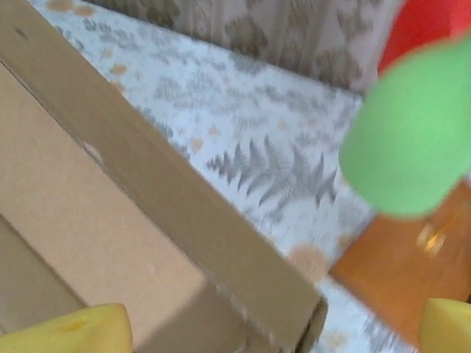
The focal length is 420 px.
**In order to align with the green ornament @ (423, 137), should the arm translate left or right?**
right

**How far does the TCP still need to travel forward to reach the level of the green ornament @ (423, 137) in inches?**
5.8

